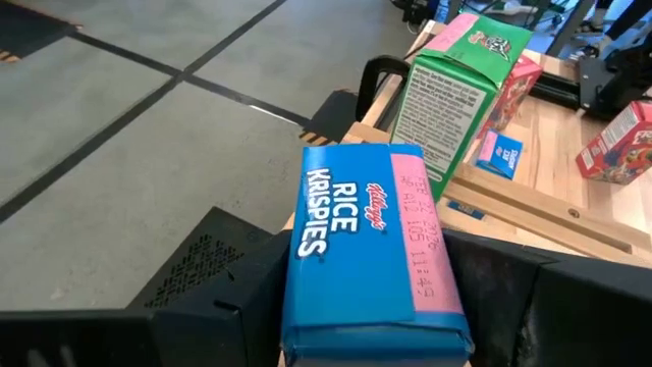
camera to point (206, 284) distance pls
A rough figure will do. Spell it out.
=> Seven centimetres
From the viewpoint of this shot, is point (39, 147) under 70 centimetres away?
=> No
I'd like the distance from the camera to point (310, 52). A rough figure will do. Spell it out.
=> Two hundred forty-four centimetres
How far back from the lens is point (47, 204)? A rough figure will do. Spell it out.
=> One hundred forty-three centimetres
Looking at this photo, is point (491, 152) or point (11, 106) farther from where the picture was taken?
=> Point (11, 106)
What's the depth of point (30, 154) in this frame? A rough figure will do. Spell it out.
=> One hundred sixty centimetres
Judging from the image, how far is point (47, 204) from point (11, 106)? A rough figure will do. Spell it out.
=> Eighty-two centimetres
